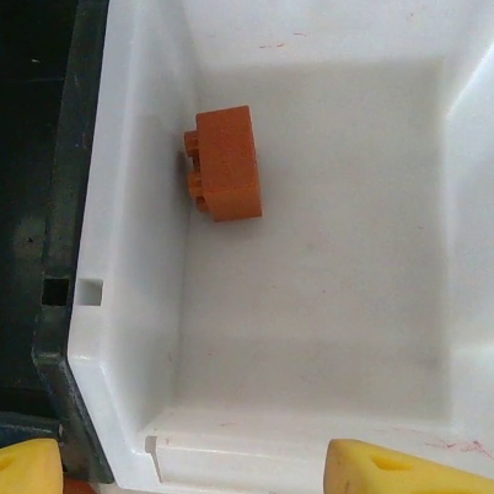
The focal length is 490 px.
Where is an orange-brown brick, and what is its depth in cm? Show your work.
Position in the image: (224, 189)
Edges: (215, 110), (227, 219)
Size in the image = sqrt((227 - 215)^2 + (219 - 110)^2) = 110 px
True size: about 4.0 cm
Depth = focal length * true size / size in the image = 490 * 4.0 / 110 = 17.8 cm
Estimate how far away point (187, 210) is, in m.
0.194
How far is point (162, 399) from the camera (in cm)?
16.7
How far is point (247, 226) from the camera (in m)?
0.194
